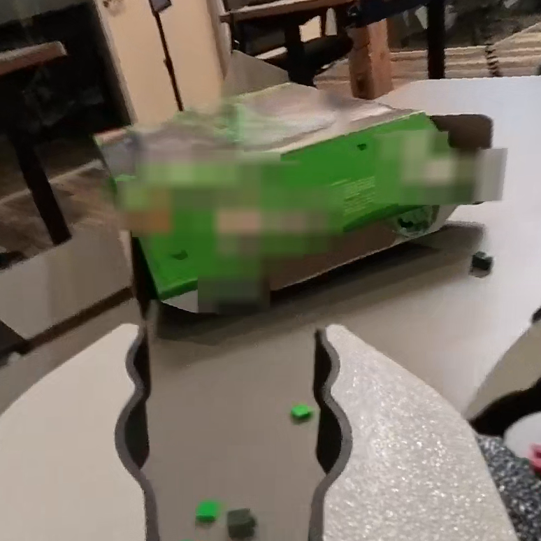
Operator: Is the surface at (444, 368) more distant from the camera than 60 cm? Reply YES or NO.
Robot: NO
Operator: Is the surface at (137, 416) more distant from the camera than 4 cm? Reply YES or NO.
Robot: YES
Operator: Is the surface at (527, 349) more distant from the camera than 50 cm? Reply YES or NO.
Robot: NO
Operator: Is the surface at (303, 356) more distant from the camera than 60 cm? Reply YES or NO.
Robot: NO
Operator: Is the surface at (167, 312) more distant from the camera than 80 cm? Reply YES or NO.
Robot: NO
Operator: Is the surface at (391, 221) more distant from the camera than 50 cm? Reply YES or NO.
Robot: NO
